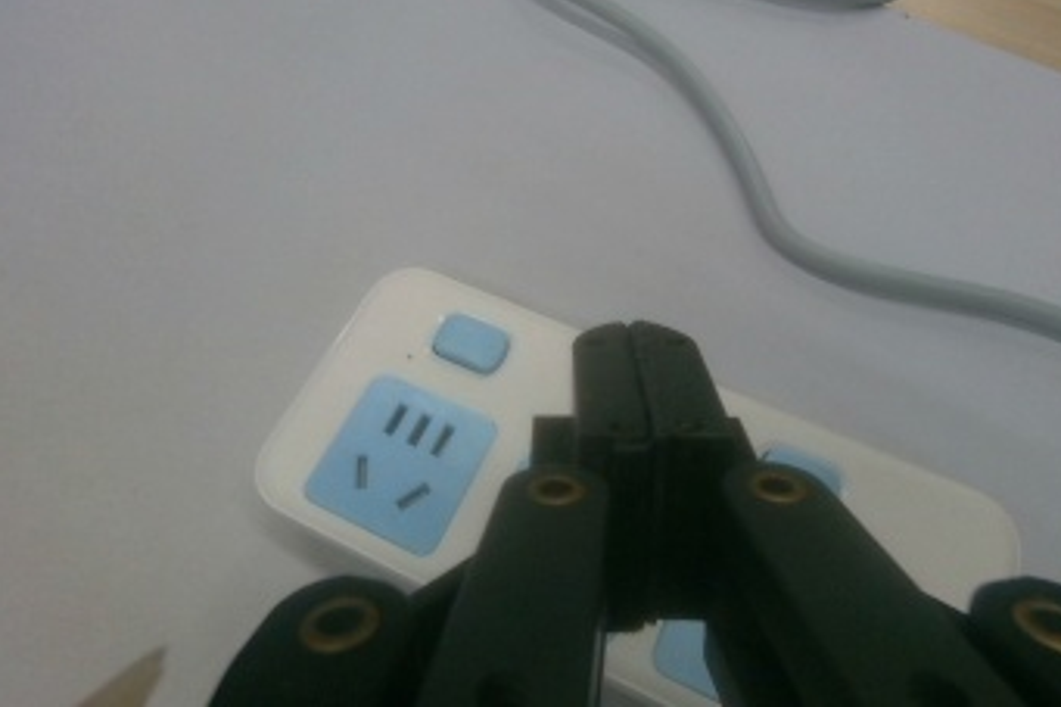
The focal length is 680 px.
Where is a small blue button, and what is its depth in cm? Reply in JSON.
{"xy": [468, 344], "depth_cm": 16.8}
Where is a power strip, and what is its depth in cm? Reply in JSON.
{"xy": [409, 443], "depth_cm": 15.7}
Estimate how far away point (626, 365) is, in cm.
10.4
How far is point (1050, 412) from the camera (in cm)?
19.4
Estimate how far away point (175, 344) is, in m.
0.201
